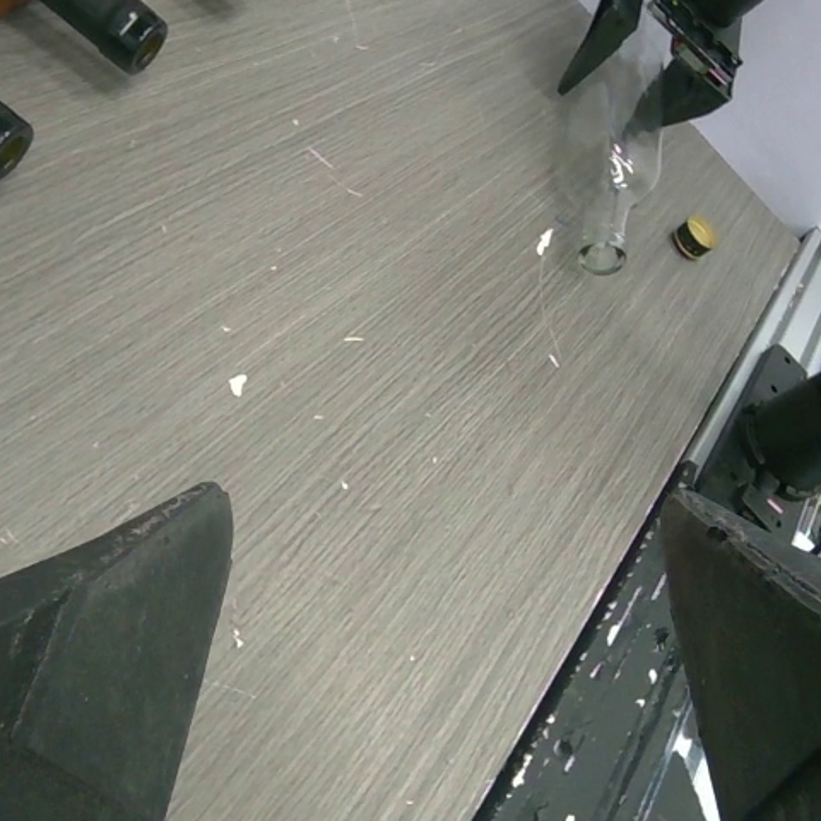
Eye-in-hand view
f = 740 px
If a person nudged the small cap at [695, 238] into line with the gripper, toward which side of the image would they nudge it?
left
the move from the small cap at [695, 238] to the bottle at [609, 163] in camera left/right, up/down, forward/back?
6.8 cm to the left, 4.5 cm up, 2.8 cm back
